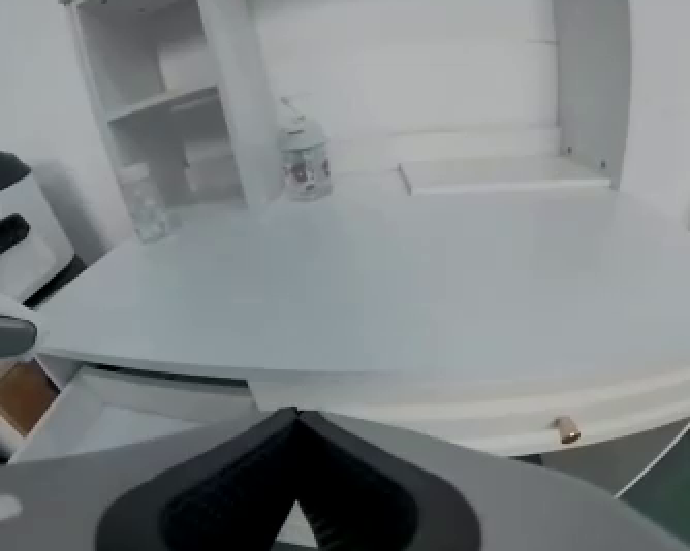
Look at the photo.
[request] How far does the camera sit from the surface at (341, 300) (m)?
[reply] 0.316 m
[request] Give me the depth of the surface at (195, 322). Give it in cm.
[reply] 30.3 cm
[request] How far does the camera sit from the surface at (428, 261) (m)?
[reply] 0.362 m
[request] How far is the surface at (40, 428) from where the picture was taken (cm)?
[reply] 29.7 cm
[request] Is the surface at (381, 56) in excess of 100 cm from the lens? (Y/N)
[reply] N
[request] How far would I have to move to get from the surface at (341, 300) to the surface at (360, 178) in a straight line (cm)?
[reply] 44.2 cm
